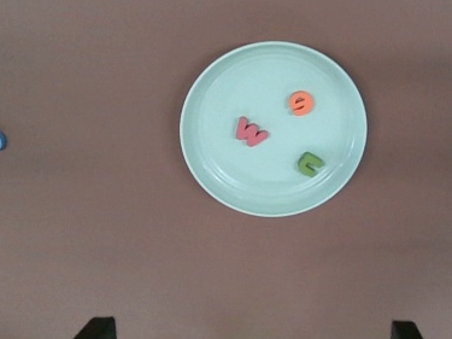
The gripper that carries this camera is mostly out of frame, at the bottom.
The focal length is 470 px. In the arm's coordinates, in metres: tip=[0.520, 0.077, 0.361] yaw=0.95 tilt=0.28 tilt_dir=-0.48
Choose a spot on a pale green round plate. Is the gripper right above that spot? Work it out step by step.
Pale green round plate: at (216, 177)
Where the gripper would land: (260, 88)
Error right in the image: about -0.053 m
Error up in the image: about -0.102 m
Image right, in the arm's axes = (cos(yaw), sin(yaw)) = (cos(0.95), sin(0.95)) = (0.582, 0.813)
Image up, in the arm's axes = (-sin(yaw), cos(yaw)) = (-0.813, 0.582)
Move = error right * image right + error up * image up = -0.053 * (0.582, 0.813) + (-0.102) * (-0.813, 0.582) = (0.052, -0.102) m
New position = tip + move = (0.520, 0.077) + (0.052, -0.102) = (0.572, -0.025) m
Distance to move = sqrt(0.052^2 + (-0.102)^2) = 0.114 m
Lined up (within 0.02 m)? 0.114 >= 0.02, so no
